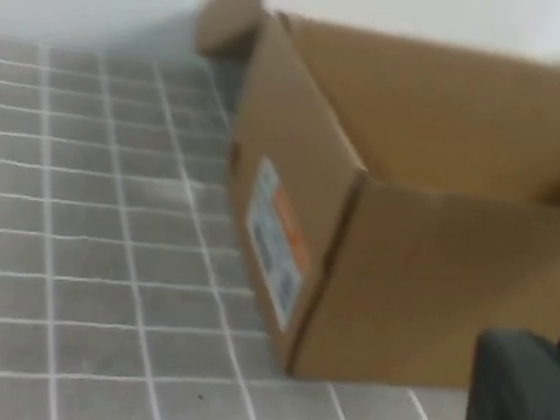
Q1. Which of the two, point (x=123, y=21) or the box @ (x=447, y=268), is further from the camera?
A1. Point (x=123, y=21).

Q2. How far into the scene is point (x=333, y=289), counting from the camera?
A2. Approximately 44.7 cm.

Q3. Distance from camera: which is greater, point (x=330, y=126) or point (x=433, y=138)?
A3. Point (x=433, y=138).

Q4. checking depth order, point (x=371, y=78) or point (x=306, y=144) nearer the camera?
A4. Point (x=306, y=144).

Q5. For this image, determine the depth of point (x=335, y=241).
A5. Approximately 43.4 cm.

